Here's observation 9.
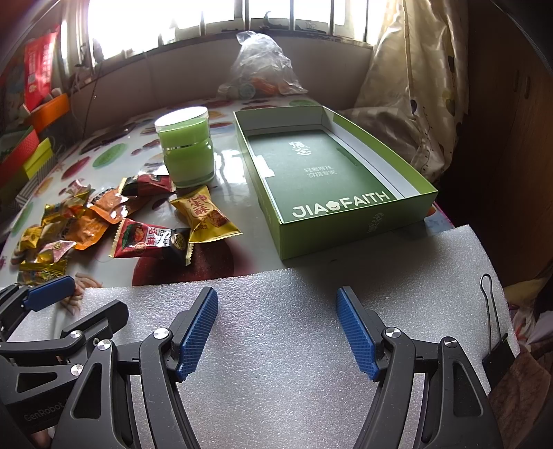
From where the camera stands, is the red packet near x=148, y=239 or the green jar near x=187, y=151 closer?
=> the red packet
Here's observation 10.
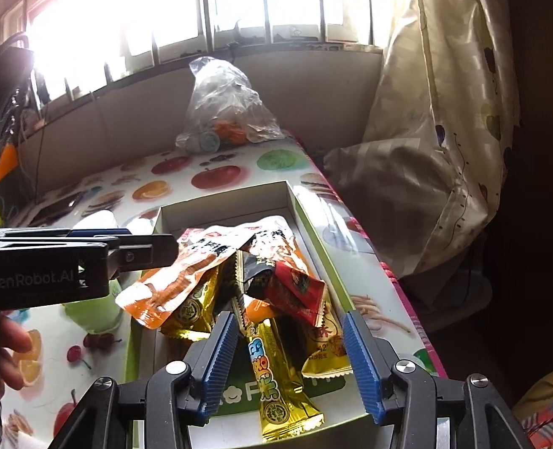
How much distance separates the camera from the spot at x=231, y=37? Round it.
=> 54 cm
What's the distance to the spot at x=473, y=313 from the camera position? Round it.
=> 50 cm
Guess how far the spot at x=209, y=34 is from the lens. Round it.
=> 49 cm
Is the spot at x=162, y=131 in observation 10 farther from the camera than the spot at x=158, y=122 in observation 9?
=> yes
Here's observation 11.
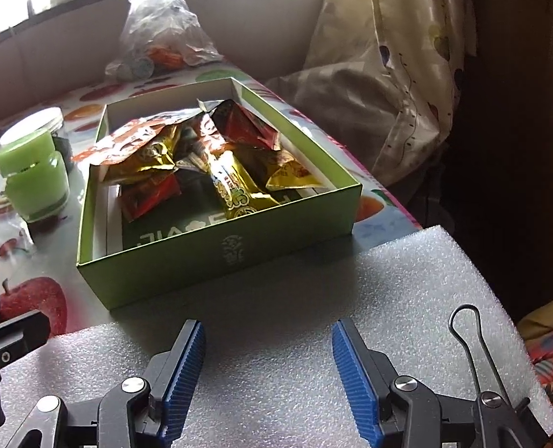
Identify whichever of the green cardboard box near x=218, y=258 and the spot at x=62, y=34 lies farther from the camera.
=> the spot at x=62, y=34
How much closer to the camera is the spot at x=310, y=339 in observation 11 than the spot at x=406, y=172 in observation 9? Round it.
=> 5 cm
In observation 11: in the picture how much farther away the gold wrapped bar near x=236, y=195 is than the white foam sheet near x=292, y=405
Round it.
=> 6 cm
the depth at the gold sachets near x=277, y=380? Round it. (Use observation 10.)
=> 12 cm
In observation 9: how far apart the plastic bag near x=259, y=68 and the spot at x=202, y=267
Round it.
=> 51 cm
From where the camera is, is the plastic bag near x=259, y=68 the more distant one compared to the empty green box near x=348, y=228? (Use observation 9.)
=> yes
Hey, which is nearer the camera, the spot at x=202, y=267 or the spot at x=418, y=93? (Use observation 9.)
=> the spot at x=202, y=267
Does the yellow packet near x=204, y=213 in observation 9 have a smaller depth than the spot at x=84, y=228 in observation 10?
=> yes
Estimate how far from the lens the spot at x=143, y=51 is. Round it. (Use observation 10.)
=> 51 cm
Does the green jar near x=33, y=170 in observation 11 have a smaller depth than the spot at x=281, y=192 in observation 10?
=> yes
